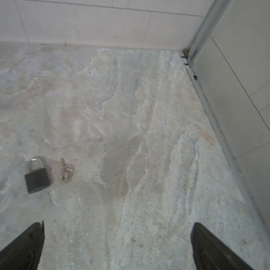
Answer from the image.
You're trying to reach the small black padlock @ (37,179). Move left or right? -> Left.
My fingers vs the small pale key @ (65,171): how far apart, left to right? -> Left 78 millimetres.
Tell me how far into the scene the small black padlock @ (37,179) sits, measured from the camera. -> 234 millimetres.
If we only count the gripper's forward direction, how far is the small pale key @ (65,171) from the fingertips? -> 149 millimetres.
